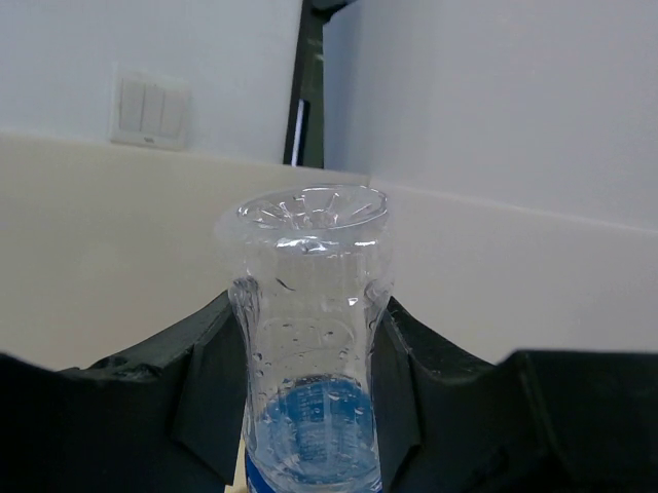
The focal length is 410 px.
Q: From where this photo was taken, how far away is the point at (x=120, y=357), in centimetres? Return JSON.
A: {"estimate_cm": 8.0}
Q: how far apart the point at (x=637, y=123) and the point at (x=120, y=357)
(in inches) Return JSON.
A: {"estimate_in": 19.8}
